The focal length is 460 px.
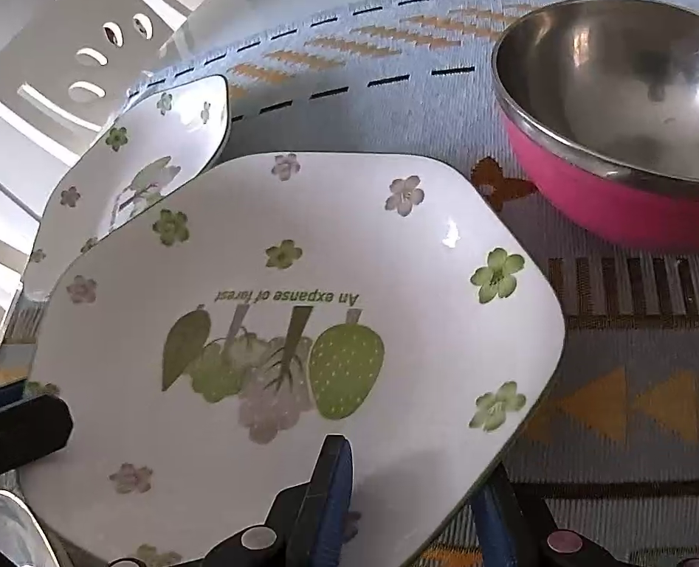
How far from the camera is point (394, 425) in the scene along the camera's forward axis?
131 millimetres

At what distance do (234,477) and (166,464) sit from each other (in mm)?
28

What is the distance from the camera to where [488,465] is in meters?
0.095

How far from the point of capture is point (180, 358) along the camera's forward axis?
168mm

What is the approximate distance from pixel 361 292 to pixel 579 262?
84 mm

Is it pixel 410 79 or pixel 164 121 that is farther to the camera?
pixel 164 121

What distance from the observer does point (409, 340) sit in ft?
0.495

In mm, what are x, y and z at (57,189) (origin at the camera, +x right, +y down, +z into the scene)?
(-238, -82, 310)

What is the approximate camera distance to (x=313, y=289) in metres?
0.178

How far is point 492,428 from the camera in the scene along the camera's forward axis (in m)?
0.106

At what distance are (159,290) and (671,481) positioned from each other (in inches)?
8.12

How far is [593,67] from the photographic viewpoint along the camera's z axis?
0.148 metres

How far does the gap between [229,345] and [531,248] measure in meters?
0.123

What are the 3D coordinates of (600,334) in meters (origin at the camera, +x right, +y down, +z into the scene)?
(0.087, 0.016, 0.140)

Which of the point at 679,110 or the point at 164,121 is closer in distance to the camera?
the point at 679,110

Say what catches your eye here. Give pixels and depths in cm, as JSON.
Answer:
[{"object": "pink steel bowl", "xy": [643, 125], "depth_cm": 14.6}]

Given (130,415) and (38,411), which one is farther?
(130,415)

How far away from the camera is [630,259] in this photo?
0.149 m
